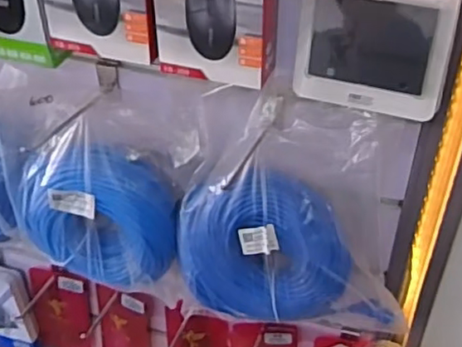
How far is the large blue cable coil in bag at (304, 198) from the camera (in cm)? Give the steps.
Endpoints: (290, 93), (290, 322)
Real size ~ 24.1 cm
Apparent size = 322 - 93 = 229 px
Focal length ~ 590 px
Distance from the camera = focal length * real size / apparent size = 590 * 24.1 / 229 = 62.1 cm
